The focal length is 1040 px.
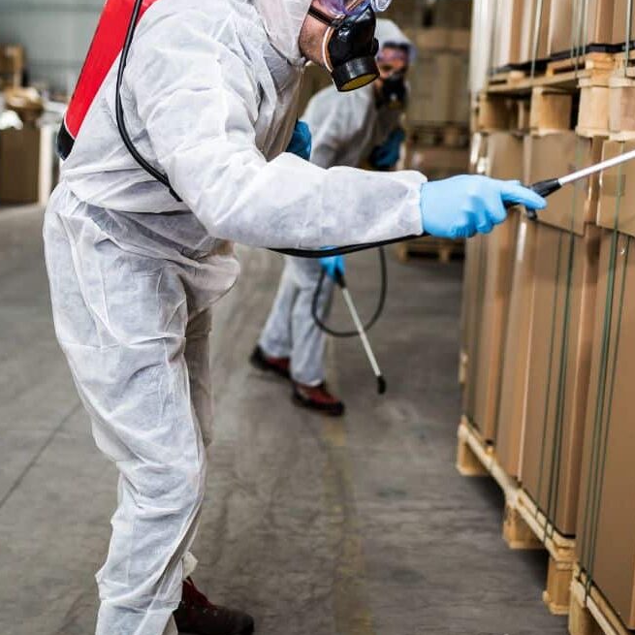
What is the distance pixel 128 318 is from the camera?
2.34 meters

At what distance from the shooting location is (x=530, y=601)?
325 centimetres

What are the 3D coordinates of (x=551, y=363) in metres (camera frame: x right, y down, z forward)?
(0.71, 0.14, 3.21)

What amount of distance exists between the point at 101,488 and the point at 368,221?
7.94 ft

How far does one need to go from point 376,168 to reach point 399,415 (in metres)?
1.47

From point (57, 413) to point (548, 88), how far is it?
2.82m

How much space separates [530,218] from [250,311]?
447cm

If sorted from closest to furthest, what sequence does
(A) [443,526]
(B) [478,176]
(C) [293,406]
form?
(B) [478,176] < (A) [443,526] < (C) [293,406]

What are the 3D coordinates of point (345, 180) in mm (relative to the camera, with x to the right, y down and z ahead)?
(53, -256, 1949)

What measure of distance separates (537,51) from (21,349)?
3.88 metres

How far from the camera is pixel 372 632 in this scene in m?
3.00

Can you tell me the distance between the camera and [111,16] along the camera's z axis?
7.87 ft

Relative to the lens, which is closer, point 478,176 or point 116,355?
point 478,176

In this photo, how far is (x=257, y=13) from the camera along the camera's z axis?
2153 millimetres

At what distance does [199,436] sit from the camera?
8.16 feet

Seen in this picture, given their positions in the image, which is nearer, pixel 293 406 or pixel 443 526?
pixel 443 526

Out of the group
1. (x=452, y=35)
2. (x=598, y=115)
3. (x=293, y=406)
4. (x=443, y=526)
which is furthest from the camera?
(x=452, y=35)

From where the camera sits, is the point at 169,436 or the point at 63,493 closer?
the point at 169,436

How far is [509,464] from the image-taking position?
3.63m

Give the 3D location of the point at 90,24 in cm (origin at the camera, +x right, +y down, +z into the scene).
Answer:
(-469, -605, 2131)

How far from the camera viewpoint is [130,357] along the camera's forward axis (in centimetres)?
234

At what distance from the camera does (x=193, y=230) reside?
2376 millimetres

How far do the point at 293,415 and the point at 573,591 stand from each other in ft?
7.76
